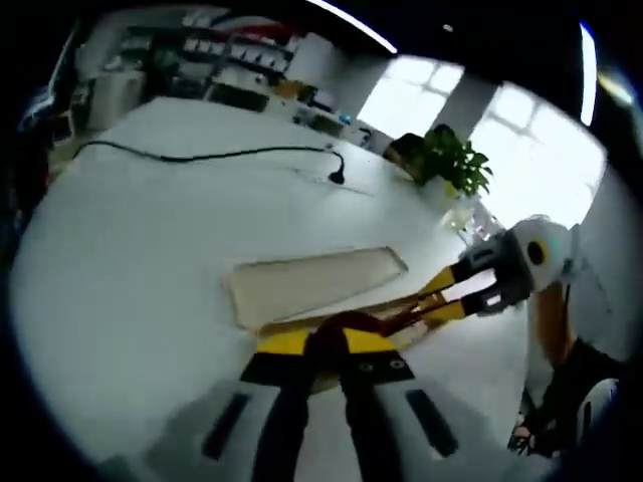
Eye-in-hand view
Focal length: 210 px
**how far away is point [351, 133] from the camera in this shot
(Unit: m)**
roughly 2.89 m

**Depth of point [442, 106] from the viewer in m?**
roughly 2.27 m

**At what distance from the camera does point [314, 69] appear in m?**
roughly 3.69 m

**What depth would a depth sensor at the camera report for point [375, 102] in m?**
roughly 3.36 m

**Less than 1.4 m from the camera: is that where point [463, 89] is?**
no

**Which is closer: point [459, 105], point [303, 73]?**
point [459, 105]

